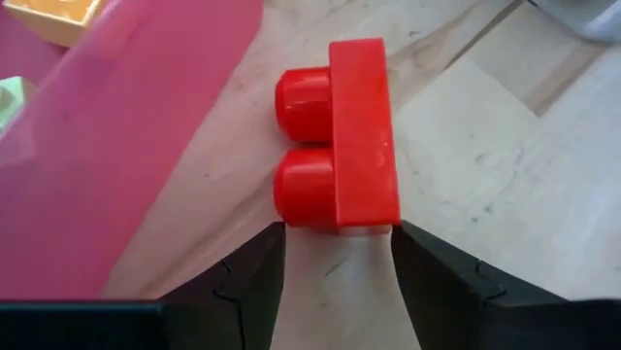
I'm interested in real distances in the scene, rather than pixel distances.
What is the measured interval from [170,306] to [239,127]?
3.95 inches

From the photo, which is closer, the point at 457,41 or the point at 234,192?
the point at 234,192

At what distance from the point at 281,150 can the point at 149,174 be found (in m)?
0.05

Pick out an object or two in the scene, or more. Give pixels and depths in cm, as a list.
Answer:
- red two-stud brick (339,136): 9.4 cm

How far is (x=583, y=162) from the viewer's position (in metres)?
0.13

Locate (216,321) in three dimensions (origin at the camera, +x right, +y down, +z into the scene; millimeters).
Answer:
(-15, 23, 49)

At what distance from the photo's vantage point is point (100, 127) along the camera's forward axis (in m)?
0.08

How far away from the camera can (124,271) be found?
0.11 metres

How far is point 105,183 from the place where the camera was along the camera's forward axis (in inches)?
3.68

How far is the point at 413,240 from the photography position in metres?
0.09

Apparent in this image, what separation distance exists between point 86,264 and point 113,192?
0.03 m

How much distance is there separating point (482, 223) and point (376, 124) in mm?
64

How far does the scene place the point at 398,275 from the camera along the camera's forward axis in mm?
99

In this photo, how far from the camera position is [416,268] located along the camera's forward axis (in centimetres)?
8.5

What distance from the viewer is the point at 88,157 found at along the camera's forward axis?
8.4 centimetres

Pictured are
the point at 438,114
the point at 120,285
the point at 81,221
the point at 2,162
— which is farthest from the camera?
the point at 438,114

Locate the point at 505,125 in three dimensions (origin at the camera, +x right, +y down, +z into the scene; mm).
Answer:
(82, -22, 134)

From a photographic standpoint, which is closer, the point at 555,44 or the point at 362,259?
the point at 362,259
